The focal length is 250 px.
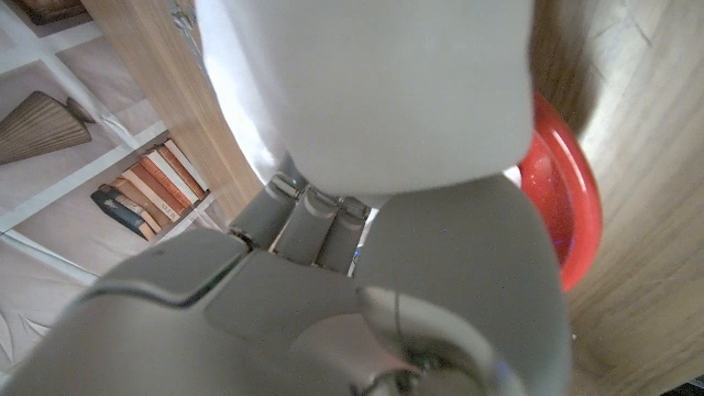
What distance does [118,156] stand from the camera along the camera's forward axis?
43.1 centimetres

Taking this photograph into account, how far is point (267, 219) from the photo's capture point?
0.311 feet

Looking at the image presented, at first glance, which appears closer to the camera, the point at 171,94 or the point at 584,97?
the point at 584,97

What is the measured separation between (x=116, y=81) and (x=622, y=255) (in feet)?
2.141

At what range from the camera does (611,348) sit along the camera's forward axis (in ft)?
0.656

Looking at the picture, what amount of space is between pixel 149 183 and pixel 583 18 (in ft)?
2.018

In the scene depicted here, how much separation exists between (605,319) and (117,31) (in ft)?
2.073

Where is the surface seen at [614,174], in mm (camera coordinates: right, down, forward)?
(134, -16, 128)

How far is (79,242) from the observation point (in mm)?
414

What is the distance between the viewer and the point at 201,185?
54.9 centimetres

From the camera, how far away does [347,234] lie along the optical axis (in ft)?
0.354

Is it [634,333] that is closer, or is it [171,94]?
[634,333]

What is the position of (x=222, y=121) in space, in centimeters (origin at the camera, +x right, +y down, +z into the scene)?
(-18.2, -10.7, 33.6)

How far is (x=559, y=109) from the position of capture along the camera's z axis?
12.5 centimetres

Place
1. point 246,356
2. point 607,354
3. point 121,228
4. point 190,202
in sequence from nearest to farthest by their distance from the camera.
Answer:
point 246,356 < point 607,354 < point 121,228 < point 190,202

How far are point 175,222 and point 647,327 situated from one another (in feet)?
2.239

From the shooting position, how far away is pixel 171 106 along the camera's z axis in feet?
1.325

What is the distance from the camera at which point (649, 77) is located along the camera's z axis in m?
0.102

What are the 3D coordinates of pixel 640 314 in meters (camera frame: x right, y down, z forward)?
(0.193, 0.067, 0.167)

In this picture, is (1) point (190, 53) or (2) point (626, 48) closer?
(2) point (626, 48)

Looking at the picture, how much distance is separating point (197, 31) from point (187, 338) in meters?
0.303

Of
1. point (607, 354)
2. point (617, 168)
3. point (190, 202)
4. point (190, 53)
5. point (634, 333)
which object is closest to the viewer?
point (617, 168)

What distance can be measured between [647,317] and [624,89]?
152 mm
